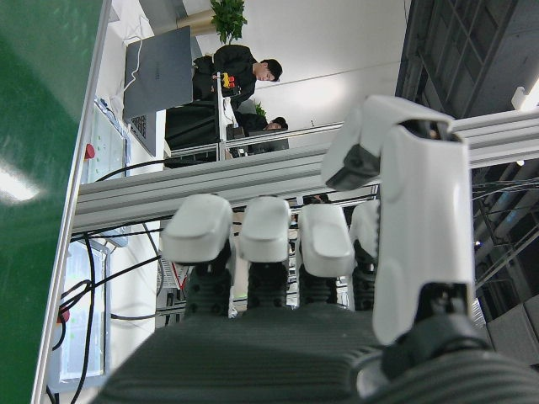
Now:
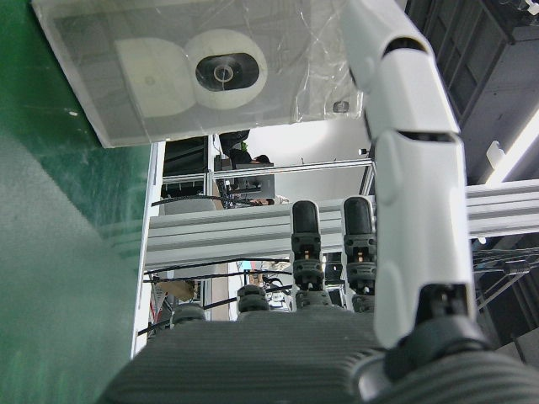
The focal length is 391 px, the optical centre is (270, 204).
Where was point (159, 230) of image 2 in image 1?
[115, 190]
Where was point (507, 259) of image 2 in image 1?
hidden
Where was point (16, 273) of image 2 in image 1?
out of view
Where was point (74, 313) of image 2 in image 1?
out of view
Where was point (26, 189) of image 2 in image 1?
out of view
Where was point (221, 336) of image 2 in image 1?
on the gripper
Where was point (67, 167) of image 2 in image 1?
out of view
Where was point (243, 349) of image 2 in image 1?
on the gripper
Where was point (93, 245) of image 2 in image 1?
out of view
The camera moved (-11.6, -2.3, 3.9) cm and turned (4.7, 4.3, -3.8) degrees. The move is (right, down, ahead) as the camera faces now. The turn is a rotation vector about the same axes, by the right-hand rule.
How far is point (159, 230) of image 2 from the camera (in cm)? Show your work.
Same point in image 1: (115, 190)
Lens distortion: small
Without the rotation = (115, 190) rotated by (-4.7, -4.3, 3.8) degrees = (80, 211)
Shift in x = 80 - 159 = -79 px
Pixels from centre = 80 - 270 = -190 px
Depth = (focal length · move right - pixels from centre · move ahead) / shift = (391 · (-11.6) - (-190) · 3.9) / (-79) = (-4535.6 - (-741)) / (-79) = -3794.6 / (-79) = 48.0 cm
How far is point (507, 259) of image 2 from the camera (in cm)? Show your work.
Same point in image 1: hidden, so can't triangulate
Depth ≈ 49.2 cm
